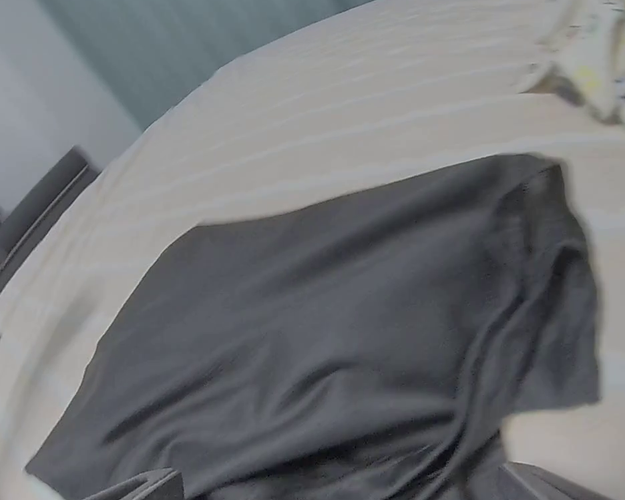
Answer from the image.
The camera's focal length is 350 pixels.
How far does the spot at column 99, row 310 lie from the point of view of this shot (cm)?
around 33.6 centimeters
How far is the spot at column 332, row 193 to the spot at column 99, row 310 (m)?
around 0.274 meters
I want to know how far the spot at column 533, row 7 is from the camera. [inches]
around 15.5 inches
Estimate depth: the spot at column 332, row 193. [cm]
around 26.4 centimeters
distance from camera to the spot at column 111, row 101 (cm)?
around 217.5 centimeters
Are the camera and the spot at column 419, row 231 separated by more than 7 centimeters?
yes
